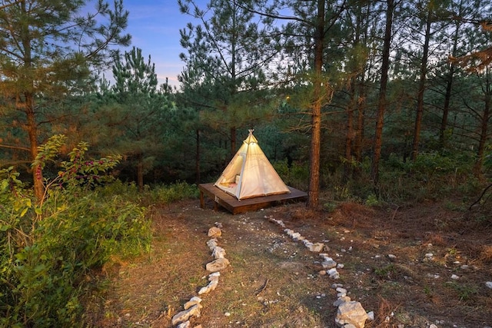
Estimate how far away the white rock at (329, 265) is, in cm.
325.4
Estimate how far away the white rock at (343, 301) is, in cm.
249.8
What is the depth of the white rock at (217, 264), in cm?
334.6
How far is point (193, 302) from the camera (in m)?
2.588
